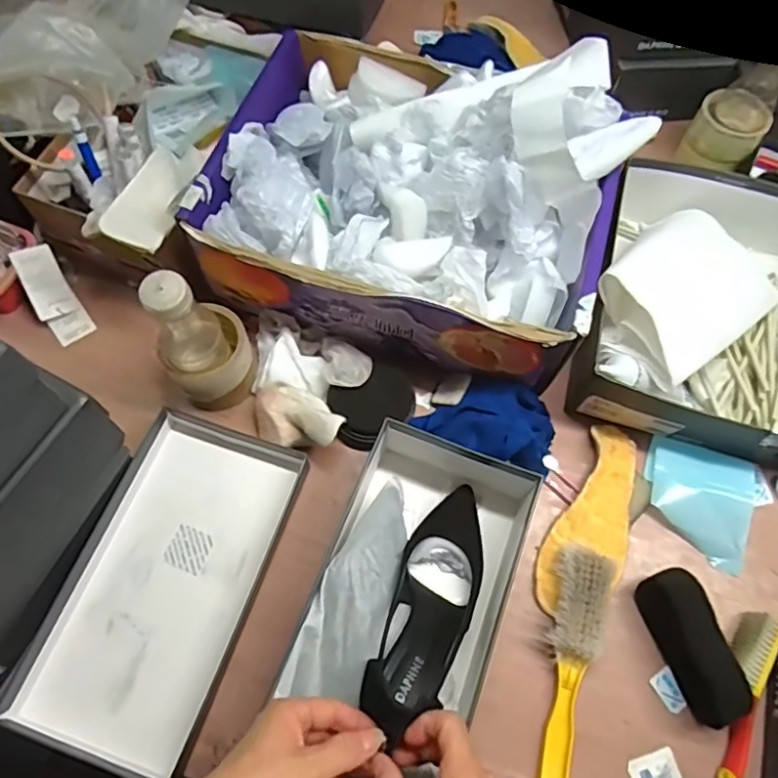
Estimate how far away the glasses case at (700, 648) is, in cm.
54.2
